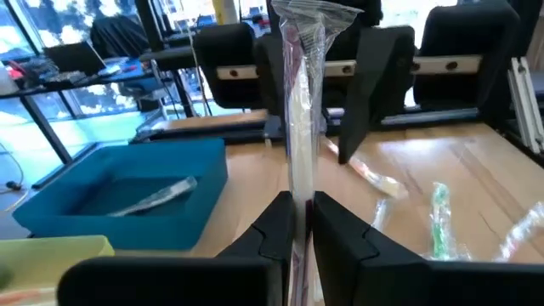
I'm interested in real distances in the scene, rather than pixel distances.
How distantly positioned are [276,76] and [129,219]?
0.865ft

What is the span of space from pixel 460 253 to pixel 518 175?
18.6 centimetres

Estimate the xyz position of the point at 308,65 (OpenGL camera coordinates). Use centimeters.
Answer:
(1.1, 2.9, -8.8)

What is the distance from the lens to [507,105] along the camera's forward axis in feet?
1.559

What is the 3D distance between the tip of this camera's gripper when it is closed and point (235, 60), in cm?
12.5

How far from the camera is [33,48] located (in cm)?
317.4

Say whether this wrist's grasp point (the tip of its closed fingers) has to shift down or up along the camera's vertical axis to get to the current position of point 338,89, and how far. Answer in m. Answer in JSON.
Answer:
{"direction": "up", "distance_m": 0.067}

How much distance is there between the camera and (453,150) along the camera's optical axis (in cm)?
44.5

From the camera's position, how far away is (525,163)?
391 mm

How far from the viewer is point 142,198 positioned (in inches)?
18.36

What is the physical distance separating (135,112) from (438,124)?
3.694 metres

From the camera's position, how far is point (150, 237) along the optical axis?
342 millimetres

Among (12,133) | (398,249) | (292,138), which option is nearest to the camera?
(398,249)

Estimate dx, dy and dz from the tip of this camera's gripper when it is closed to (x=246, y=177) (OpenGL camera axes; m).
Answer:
(-0.058, -0.018, -0.367)

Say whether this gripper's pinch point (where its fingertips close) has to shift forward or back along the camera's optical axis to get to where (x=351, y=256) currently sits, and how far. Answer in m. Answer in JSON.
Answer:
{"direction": "back", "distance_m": 0.048}

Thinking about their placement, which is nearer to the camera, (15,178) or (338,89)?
(338,89)

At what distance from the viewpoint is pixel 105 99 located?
348.6cm

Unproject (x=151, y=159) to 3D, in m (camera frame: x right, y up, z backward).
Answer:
(-0.229, -0.007, -0.511)

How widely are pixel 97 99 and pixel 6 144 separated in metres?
1.084

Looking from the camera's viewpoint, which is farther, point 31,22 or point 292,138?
point 31,22

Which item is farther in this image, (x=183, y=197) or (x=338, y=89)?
(x=183, y=197)

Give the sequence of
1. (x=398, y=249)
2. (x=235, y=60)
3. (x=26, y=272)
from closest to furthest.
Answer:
1. (x=398, y=249)
2. (x=235, y=60)
3. (x=26, y=272)

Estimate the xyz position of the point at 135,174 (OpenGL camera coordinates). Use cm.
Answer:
(-26.9, -3.6, -53.0)

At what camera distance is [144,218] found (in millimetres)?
318

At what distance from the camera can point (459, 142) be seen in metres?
0.462

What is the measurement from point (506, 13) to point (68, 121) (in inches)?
180.95

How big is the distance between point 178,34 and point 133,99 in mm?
2471
